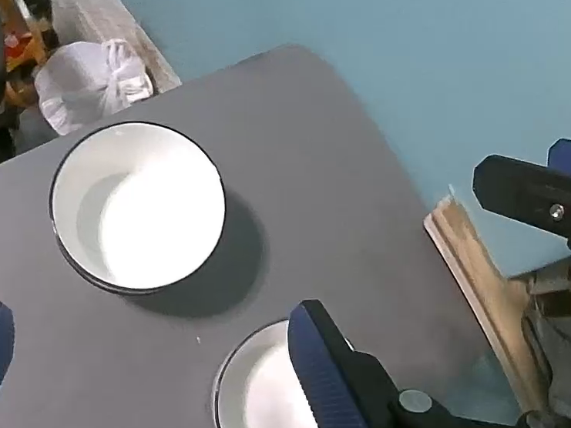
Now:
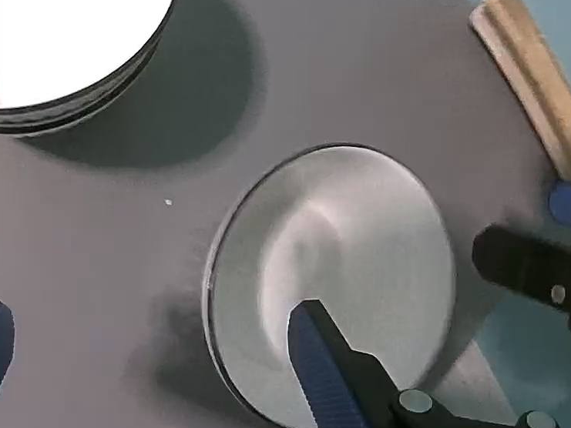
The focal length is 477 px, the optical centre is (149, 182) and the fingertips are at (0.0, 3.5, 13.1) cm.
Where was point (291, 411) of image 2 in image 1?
out of view
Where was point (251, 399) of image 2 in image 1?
out of view
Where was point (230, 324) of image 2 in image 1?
[230, 415]
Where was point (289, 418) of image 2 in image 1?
out of view
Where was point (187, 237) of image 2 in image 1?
[207, 367]
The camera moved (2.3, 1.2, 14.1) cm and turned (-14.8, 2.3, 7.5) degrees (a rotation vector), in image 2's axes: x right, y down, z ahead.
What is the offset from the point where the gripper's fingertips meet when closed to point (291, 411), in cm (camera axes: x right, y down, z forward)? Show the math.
Match in image 1: out of view, so can't triangulate
Depth ~ 15.6 cm
Right of the camera ~ 5.3 cm
Down from the camera ~ 8.5 cm
Offset = (right, down, depth) - fingertips = (5.3, 8.5, 15.6) - (0.0, 3.5, 13.1) = (5.3, 5.0, 2.5) cm
If I closed now, would that point be between the fingertips? no
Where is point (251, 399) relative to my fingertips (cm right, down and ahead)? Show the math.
Match in image 1: out of view, so can't triangulate
Depth ~ 14.9 cm
Right of the camera ~ 3.5 cm
Down from the camera ~ 7.5 cm
Offset = (right, down, depth) - fingertips = (3.5, 7.5, 14.9) - (0.0, 3.5, 13.1) = (3.5, 4.0, 1.8) cm
If I closed now, would that point be between the fingertips? no
